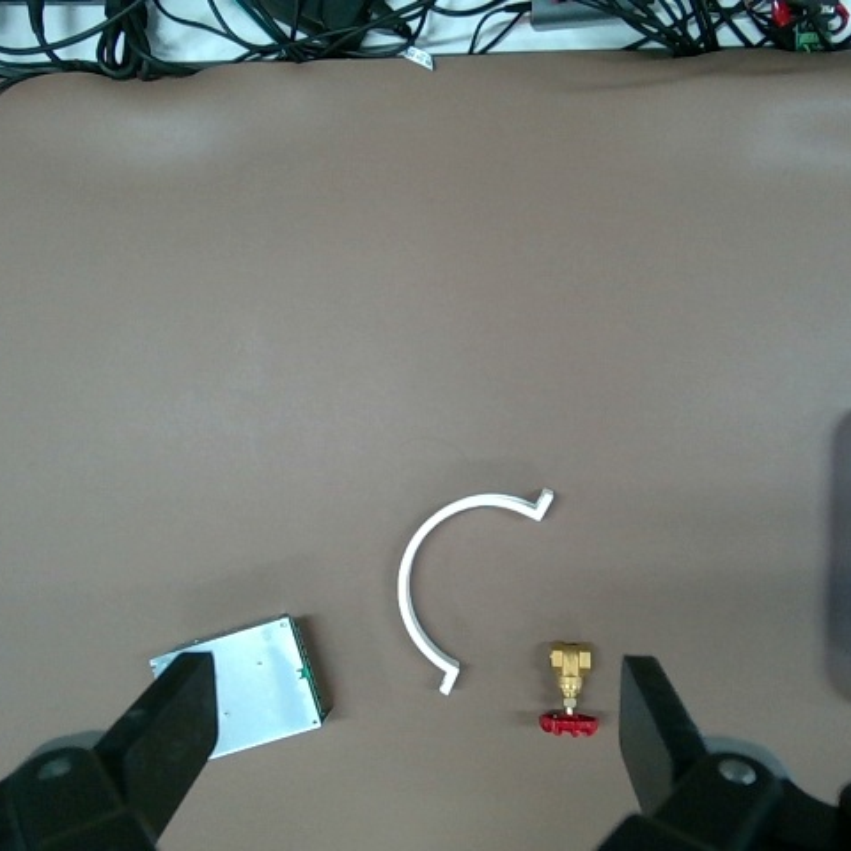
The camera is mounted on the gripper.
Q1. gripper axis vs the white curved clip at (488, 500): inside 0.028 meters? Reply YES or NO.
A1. NO

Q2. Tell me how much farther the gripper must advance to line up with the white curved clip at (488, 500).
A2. Roughly 432 millimeters ahead of the tips.

